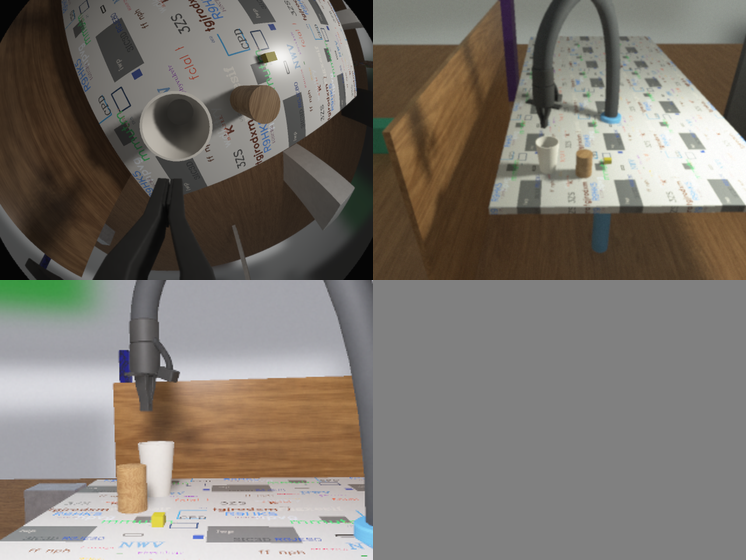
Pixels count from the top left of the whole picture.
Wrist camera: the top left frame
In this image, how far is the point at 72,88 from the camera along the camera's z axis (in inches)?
15.02

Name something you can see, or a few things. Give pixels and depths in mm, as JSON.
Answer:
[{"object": "cup", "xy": [176, 126], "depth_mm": 234}, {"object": "cylinder", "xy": [256, 103], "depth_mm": 151}, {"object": "block", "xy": [269, 57], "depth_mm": 178}]

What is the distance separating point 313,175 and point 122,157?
1.325 metres

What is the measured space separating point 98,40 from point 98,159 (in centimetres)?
42.3

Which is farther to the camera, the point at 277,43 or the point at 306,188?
the point at 306,188

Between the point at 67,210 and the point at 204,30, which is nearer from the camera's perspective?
the point at 204,30

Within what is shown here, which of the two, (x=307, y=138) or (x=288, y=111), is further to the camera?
(x=307, y=138)

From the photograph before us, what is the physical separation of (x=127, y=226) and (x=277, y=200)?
2.413 metres

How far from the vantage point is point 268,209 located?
1.537 meters

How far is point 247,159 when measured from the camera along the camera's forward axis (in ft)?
0.901

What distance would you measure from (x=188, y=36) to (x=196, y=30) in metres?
0.019

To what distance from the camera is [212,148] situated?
0.264 metres

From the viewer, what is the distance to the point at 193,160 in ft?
0.899

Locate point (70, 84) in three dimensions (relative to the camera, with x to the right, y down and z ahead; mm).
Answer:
(-501, -239, 372)

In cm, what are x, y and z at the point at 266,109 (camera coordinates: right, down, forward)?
(11.1, -4.1, 15.4)

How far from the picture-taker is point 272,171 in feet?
4.148

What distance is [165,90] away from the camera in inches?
8.74

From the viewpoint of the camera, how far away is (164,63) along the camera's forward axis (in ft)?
0.668
